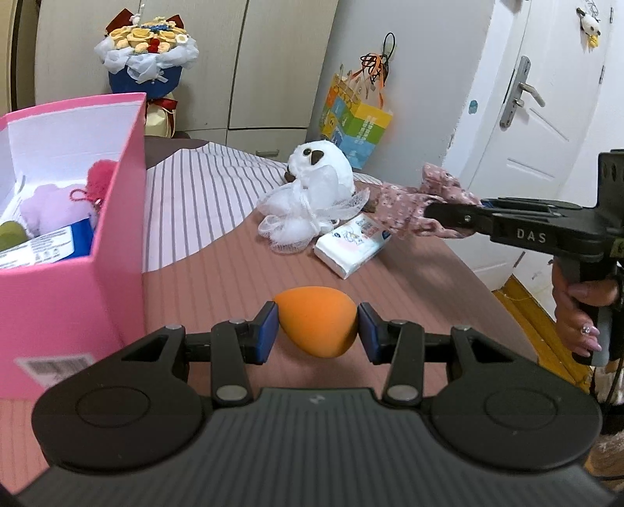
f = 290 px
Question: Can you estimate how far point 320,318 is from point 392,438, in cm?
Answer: 8.9 centimeters

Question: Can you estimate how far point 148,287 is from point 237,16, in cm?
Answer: 90.5 centimeters

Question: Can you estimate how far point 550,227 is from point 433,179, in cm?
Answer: 11.3 centimeters

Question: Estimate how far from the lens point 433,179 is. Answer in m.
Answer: 0.223 meters

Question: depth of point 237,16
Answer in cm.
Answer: 69.7 centimeters

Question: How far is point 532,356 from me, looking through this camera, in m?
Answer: 0.226 meters

